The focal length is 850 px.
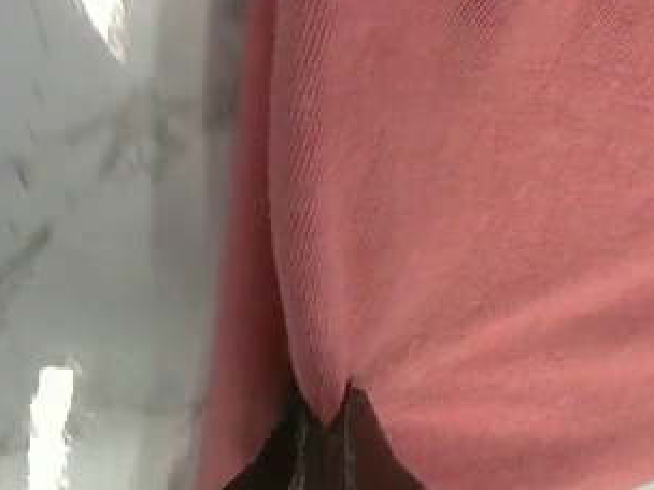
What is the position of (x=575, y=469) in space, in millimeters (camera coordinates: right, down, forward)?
(60, 55, 200)

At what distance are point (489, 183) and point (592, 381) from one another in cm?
6.8

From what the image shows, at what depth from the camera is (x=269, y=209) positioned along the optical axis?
0.126m

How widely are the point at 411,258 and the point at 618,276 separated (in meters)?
0.052

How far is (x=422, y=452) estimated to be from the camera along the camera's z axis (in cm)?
16.9

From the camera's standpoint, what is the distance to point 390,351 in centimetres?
14.9

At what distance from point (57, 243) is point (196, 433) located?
0.050 m

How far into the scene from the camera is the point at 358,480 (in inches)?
3.95

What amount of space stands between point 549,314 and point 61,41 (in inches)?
4.16

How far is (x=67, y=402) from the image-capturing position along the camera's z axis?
131 mm

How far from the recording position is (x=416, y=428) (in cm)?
16.5

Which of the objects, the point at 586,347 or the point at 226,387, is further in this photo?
the point at 586,347

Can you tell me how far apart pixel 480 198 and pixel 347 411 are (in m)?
0.042

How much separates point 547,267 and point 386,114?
0.167 feet

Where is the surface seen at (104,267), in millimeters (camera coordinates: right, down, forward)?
(-32, 3, 120)

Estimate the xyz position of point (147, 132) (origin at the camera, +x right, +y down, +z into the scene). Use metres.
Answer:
(-0.024, -0.015, 0.112)

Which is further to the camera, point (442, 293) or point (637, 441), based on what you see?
point (637, 441)

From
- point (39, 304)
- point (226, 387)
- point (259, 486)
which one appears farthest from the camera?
point (226, 387)

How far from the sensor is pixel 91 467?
141mm

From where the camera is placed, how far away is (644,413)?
0.666 ft

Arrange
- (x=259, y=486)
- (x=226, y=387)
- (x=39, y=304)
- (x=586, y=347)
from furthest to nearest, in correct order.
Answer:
1. (x=586, y=347)
2. (x=226, y=387)
3. (x=39, y=304)
4. (x=259, y=486)

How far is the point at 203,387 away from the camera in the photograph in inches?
5.67

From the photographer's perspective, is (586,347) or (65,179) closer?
(65,179)
